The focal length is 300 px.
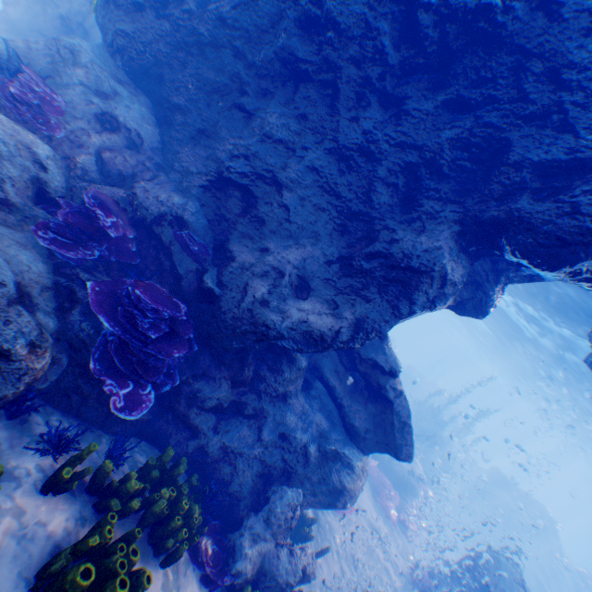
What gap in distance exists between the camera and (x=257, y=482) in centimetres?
628

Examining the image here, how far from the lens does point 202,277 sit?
613 cm

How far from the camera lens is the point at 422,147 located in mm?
5926

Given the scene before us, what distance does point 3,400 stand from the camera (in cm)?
378

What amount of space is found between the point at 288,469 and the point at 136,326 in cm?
445

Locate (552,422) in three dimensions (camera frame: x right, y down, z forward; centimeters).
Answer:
(3732, 1836, 4303)

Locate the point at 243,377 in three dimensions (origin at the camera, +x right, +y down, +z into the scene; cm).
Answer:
(-110, 172, 621)

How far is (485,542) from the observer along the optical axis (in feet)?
75.0

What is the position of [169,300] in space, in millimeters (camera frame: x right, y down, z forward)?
(-2129, 70, 4992)

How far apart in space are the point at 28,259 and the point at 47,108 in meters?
3.40

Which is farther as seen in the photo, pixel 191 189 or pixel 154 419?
pixel 191 189

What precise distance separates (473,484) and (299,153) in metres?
36.5

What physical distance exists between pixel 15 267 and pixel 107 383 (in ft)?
6.42

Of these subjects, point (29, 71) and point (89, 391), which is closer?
point (89, 391)

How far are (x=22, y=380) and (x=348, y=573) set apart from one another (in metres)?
10.2

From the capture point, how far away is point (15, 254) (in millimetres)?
4070

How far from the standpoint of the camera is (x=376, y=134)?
6117mm

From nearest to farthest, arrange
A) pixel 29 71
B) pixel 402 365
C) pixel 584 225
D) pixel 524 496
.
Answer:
pixel 584 225
pixel 29 71
pixel 524 496
pixel 402 365

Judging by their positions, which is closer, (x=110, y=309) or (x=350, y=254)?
(x=110, y=309)

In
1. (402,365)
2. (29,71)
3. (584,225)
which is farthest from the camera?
(402,365)

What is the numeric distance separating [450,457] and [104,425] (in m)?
30.8

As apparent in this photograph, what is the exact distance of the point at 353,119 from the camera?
605cm

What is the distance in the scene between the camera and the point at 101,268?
18.3ft
